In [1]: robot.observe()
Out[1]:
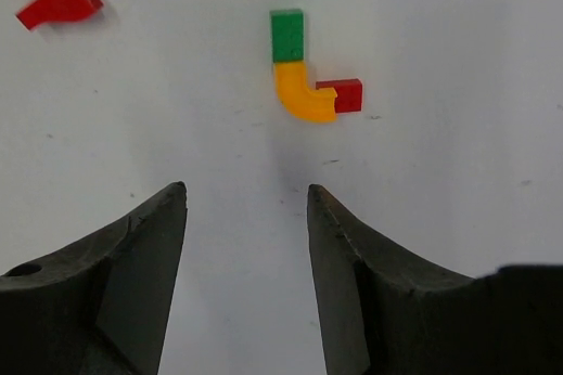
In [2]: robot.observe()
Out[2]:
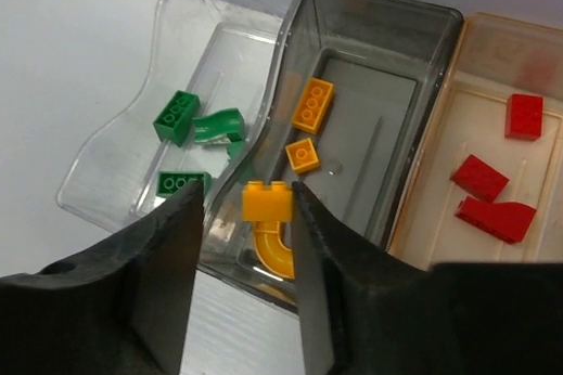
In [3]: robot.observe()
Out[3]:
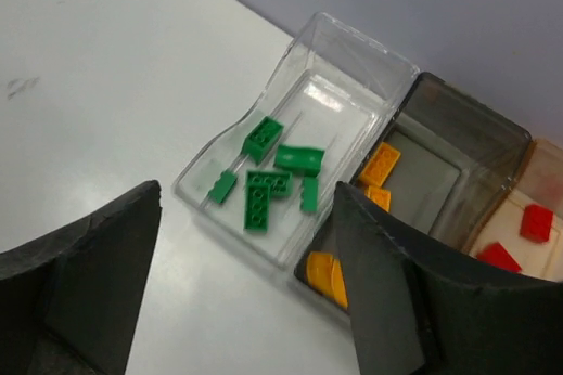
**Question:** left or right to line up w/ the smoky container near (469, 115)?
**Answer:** right

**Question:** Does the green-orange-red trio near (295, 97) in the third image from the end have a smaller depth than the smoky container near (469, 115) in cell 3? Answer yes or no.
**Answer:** yes

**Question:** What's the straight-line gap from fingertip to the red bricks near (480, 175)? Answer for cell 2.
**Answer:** 14.9 cm

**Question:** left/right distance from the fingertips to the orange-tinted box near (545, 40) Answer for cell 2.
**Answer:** 13.9 cm right

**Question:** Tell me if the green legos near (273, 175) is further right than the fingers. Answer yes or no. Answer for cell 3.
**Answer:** yes

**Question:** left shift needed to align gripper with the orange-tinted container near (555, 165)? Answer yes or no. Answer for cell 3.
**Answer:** no

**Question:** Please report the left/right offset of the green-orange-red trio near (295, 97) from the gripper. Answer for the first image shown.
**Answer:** 2.3 cm right

